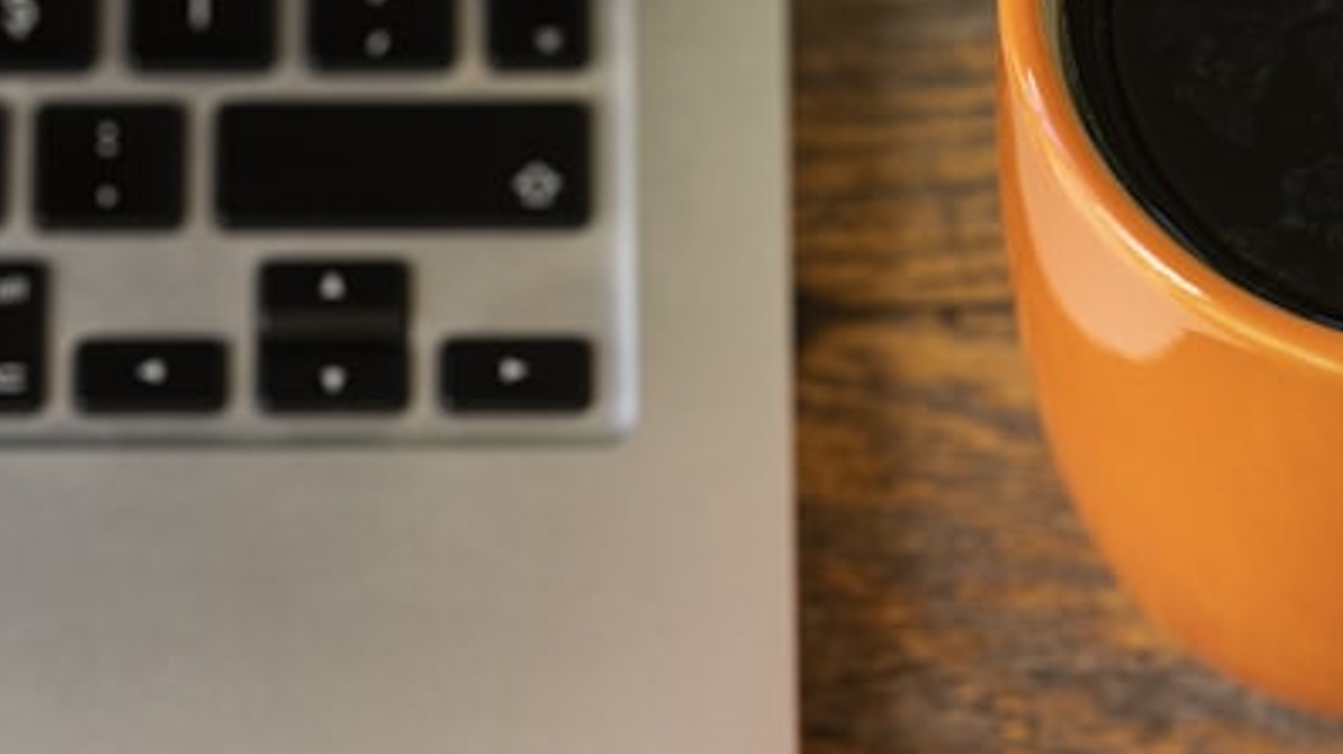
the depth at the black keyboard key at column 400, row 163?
Roughly 0.497 meters.
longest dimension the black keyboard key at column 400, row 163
Roughly 0.040 meters.
